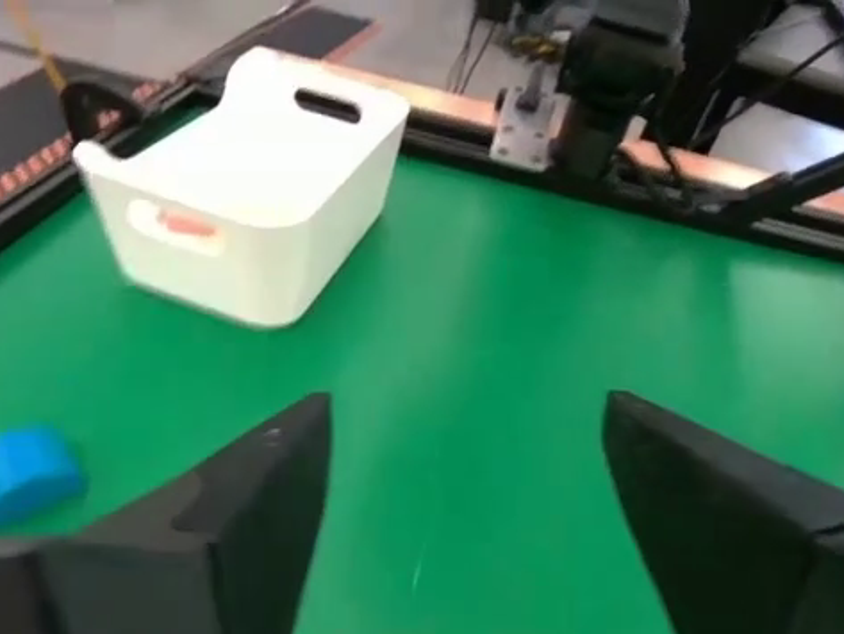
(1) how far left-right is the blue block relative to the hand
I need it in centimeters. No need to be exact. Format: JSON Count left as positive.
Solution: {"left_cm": 17}
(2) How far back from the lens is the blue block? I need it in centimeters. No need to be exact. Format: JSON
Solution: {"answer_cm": 23}
